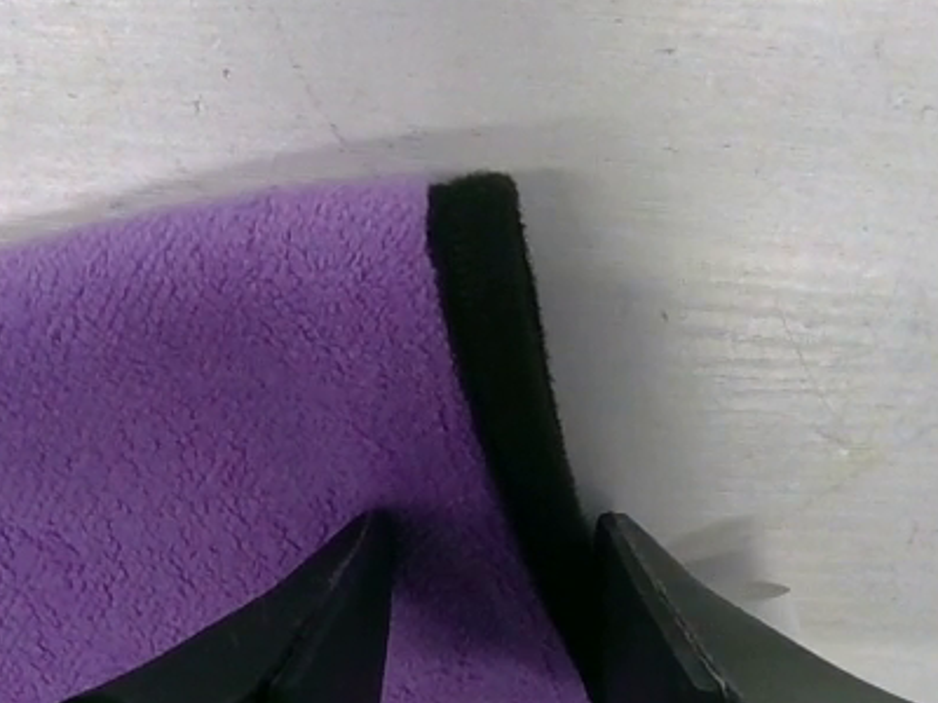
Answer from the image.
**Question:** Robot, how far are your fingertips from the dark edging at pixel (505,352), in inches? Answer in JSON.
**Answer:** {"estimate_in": 1.4}

